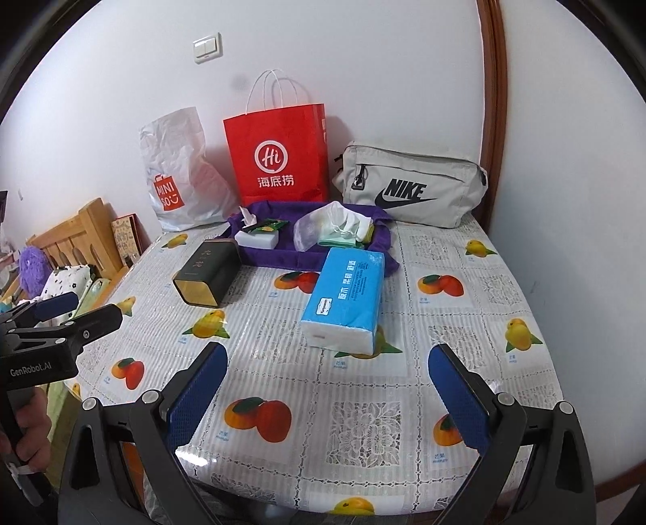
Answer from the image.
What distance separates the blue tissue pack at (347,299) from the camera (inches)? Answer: approx. 12.2 in
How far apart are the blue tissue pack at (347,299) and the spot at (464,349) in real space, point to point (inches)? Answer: approx. 7.1 in
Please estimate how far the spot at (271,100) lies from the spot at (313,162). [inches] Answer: approx. 9.9 in
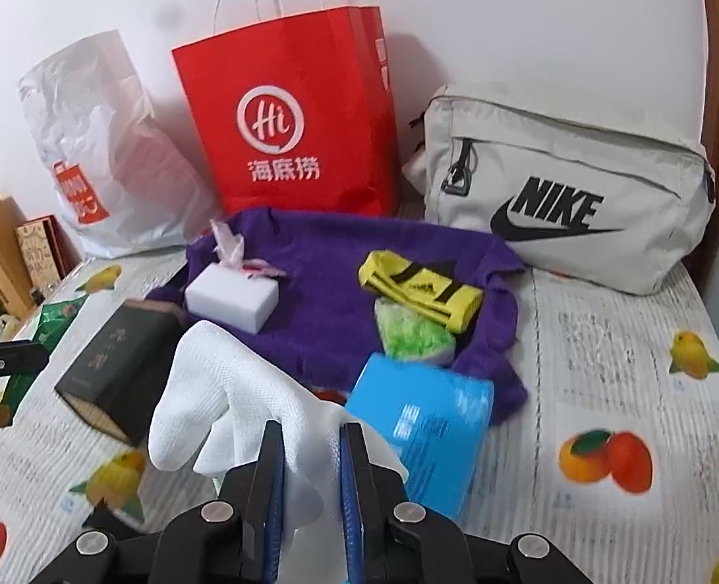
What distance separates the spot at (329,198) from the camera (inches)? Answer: approx. 18.9 in
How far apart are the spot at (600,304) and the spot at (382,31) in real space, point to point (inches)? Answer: approx. 15.6 in
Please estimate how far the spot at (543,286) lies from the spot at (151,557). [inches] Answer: approx. 16.4 in
